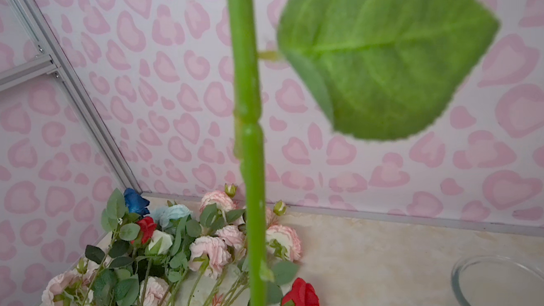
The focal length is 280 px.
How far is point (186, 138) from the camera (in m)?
0.677
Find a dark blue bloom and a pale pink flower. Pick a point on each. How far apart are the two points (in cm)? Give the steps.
Dark blue bloom: at (137, 203), depth: about 54.5 cm
Pale pink flower: at (209, 246), depth: about 50.4 cm
Gap in the image plane: about 16.2 cm
Depth gap = 54.5 - 50.4 = 4.1 cm
Total distance = sqrt(gap in the image plane^2 + depth gap^2) = sqrt(16.2^2 + 4.1^2) = 16.7 cm
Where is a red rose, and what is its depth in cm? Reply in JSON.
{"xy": [300, 295], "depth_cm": 40.4}
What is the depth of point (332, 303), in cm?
43.5
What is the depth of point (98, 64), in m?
0.656
